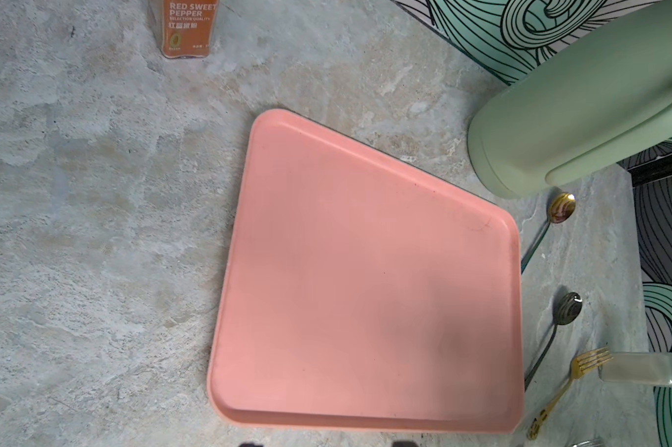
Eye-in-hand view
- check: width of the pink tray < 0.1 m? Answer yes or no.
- No
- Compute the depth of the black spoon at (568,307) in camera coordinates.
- Approx. 0.480 m
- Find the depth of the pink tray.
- Approx. 0.329 m
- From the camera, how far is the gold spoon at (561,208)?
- Approx. 0.515 m
